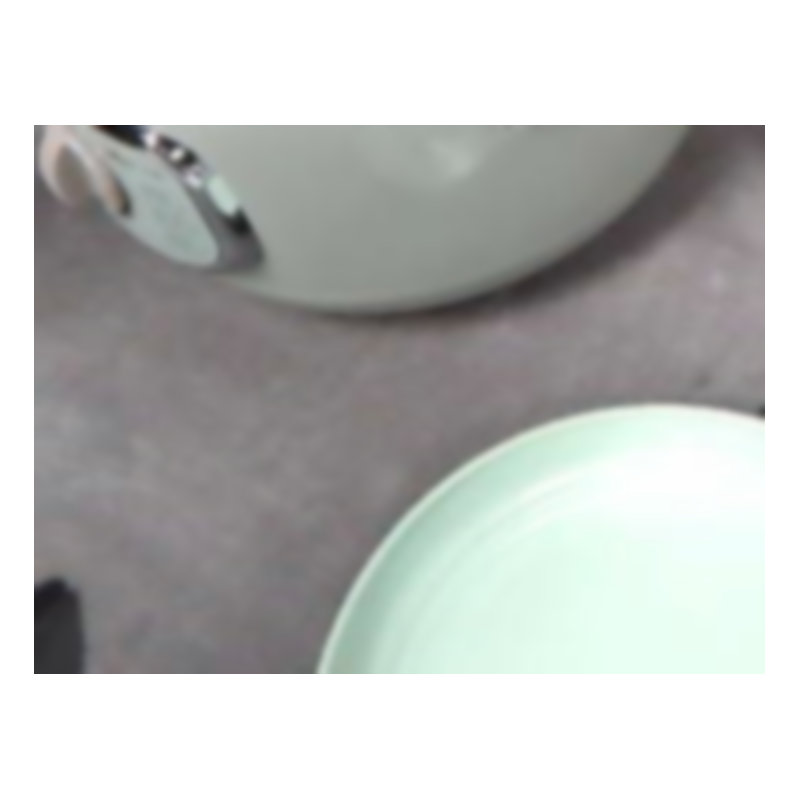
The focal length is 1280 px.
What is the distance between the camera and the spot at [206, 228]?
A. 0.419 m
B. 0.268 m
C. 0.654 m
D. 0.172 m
A
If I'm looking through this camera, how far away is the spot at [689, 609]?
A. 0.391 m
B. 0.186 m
A
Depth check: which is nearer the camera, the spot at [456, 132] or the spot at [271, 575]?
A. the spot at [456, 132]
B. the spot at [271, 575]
A
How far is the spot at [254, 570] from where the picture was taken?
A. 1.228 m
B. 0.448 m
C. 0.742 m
B
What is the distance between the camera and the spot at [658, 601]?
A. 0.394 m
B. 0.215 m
A
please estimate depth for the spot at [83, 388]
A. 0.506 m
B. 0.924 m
A
